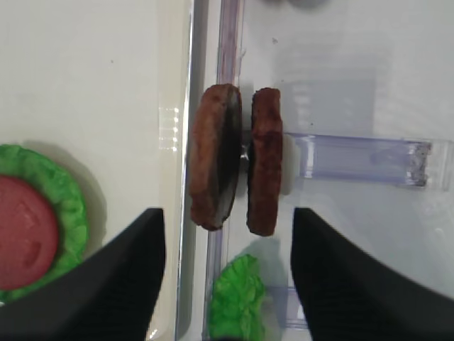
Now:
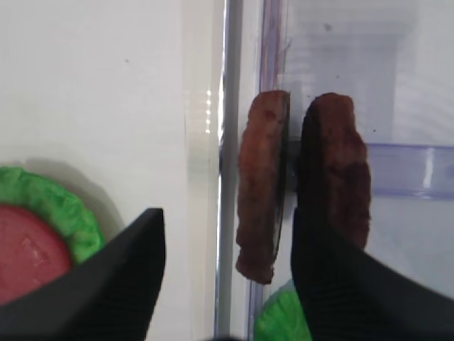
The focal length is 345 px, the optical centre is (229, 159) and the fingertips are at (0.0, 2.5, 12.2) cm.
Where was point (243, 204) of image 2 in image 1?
[193, 162]
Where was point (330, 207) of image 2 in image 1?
[254, 163]
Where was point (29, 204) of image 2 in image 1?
[24, 176]
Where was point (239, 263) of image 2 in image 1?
[190, 212]
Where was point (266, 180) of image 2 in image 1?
[210, 144]
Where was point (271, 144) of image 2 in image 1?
[215, 119]
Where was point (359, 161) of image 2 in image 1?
[275, 130]
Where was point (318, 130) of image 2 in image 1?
[253, 113]
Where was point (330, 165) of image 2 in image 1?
[255, 133]
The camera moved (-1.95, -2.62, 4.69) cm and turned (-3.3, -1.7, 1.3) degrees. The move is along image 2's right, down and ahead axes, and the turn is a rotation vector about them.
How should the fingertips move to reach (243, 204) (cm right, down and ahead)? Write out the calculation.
In image 1: (193, 162)
Lens distortion: small
Corrected for the turn = (193, 162) rotated by (3.3, 1.7, -1.3) degrees = (203, 143)
Parallax in y = 143 - 204 = -61 px
Pixels from centre = 143 - 159 = -16 px
Depth = (focal length * move down - pixels from centre * move ahead) / parallax = (345 * (-2.62) - (-16) * 4.69) / (-61) = (-903.9 - (-75.04)) / (-61) = -828.86 / (-61) = 13.6 cm
Right of the camera = (x - centre x) * depth / focal length = (243 - 229) * 13.6 / 345 = 0.6 cm
Down from the camera = (y - centre y) * depth / focal length = (204 - 159) * 13.6 / 345 = 1.8 cm
Offset = (right, down, depth) - fingertips = (0.6, 1.8, 13.6) - (0.0, 2.5, 12.2) = (0.6, -0.7, 1.4) cm
If I closed now, would that point be between the fingertips? no
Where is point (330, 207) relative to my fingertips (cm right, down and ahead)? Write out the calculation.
In image 1: (254, 163)
Lens distortion: small
Corrected for the turn = (254, 163) rotated by (3.3, 1.7, -1.3) degrees = (264, 142)
Parallax in x = 264 - 330 = -66 px
Pixels from centre = 264 - 229 = 35 px
Depth = (focal length * move right - pixels from centre * move ahead) / parallax = (345 * (-1.95) - 35 * 4.69) / (-66) = (-672.75 - 164.15) / (-66) = -836.9 / (-66) = 12.7 cm
Right of the camera = (x - centre x) * depth / focal length = (330 - 229) * 12.7 / 345 = 3.7 cm
Down from the camera = (y - centre y) * depth / focal length = (207 - 159) * 12.7 / 345 = 1.8 cm
Offset = (right, down, depth) - fingertips = (3.7, 1.8, 12.7) - (0.0, 2.5, 12.2) = (3.7, -0.7, 0.5) cm
If I closed now, would that point be between the fingertips? maybe
